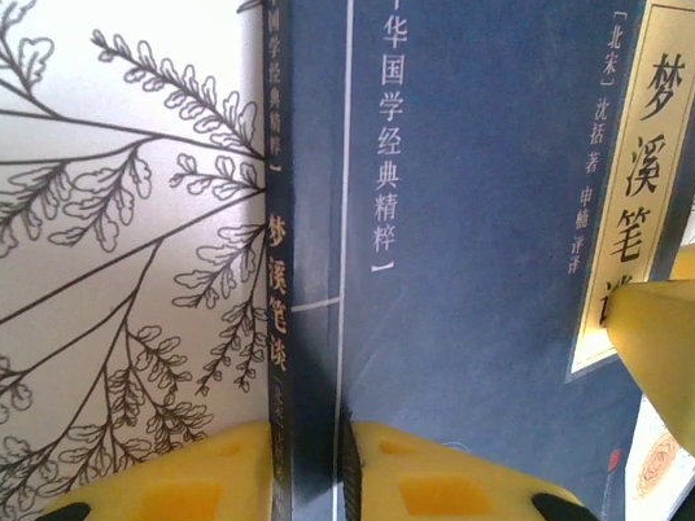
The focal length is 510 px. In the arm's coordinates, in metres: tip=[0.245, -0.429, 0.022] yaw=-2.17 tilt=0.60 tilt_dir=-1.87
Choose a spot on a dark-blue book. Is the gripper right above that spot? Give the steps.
Dark-blue book: at (490, 114)
Spot straight below the gripper: (309, 443)
Offset right in the picture: about 0.035 m
Offset up in the picture: about 0.058 m
Picture right, in the arm's axes = (cos(yaw), sin(yaw)) = (cos(-2.17), sin(-2.17)) = (-0.564, -0.826)
Picture up, in the arm's axes = (-sin(yaw), cos(yaw)) = (0.826, -0.564)
Move = offset right * picture right + offset up * picture up = 0.035 * (-0.564, -0.826) + 0.058 * (0.826, -0.564) = (0.028, -0.062) m
Goal = tip + move = (0.245, -0.429) + (0.028, -0.062) = (0.273, -0.491) m
Distance to move = sqrt(0.028^2 + (-0.062)^2) = 0.068 m
Lined up (within 0.02 m)? 0.068 >= 0.02, so no
